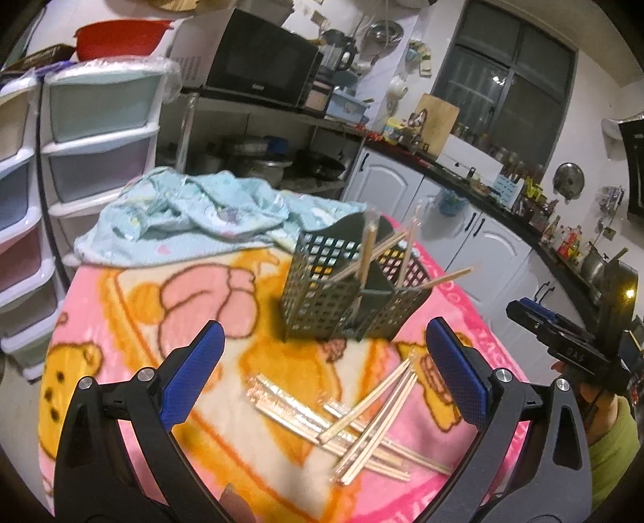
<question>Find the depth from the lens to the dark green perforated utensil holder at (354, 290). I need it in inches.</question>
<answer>Approximately 10.6 in.</answer>
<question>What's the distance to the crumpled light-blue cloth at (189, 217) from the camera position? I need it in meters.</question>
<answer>Approximately 0.377 m.</answer>
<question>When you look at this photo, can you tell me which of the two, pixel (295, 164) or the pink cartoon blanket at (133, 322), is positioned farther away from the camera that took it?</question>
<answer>Pixel (295, 164).</answer>
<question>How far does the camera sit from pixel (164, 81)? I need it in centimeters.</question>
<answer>Approximately 41.6 cm.</answer>
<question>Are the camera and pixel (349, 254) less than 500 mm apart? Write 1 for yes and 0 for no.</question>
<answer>1</answer>
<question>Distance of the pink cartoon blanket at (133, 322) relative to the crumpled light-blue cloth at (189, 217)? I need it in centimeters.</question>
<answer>Approximately 20.8 cm.</answer>
